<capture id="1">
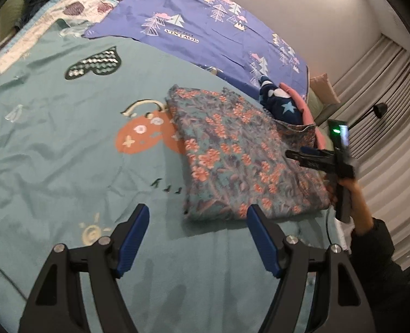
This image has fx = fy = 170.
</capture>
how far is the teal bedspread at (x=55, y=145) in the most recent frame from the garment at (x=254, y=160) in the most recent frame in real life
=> Straight line: 31.0 centimetres.
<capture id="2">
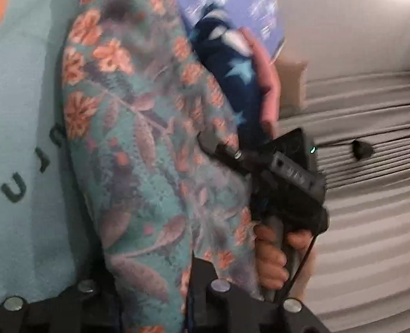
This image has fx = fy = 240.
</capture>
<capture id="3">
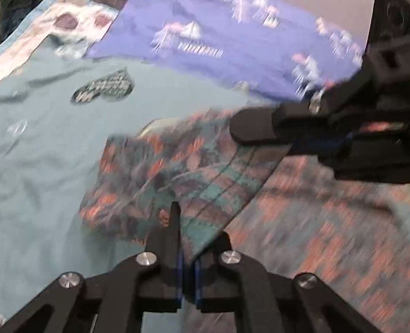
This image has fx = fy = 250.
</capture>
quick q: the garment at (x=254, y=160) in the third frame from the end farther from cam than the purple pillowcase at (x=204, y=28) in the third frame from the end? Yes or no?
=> No
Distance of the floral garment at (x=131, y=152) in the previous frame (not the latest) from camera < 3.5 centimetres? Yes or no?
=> No
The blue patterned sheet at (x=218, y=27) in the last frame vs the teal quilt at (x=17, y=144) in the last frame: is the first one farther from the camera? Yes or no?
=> Yes
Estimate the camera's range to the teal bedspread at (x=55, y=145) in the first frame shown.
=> Estimated at 17.2 centimetres.
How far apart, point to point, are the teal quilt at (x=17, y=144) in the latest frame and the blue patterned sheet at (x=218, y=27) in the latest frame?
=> I'd say 94.3 centimetres.
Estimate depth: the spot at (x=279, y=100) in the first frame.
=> Looks like 49.7 centimetres.
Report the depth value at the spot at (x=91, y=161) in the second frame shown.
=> I'd estimate 7.2 centimetres.
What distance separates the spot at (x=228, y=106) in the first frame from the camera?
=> It's about 32.4 centimetres away.
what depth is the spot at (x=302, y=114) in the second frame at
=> 163.4 centimetres.
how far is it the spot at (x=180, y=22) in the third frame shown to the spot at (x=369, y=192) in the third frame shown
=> Just about 96.0 centimetres.
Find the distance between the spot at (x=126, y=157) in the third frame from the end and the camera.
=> I'd estimate 19.6 centimetres.
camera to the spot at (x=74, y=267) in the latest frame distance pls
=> I'd say 20.2 centimetres.
